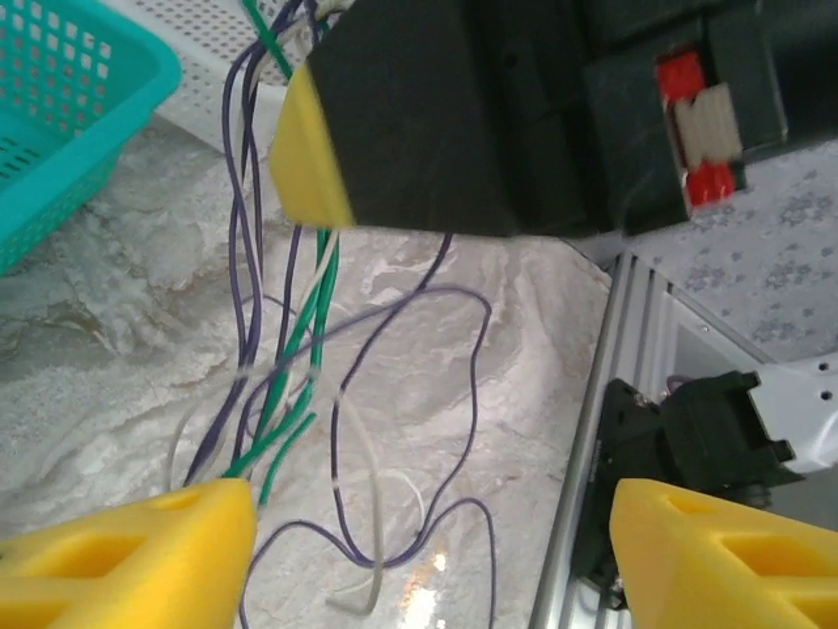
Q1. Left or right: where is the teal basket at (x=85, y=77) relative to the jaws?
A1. Left, I think.

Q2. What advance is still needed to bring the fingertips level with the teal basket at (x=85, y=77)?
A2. 295 mm from the fingertips.

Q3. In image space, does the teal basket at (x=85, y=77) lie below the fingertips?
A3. No.

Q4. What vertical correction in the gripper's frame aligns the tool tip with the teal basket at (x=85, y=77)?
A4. Move the gripper 69 mm up.

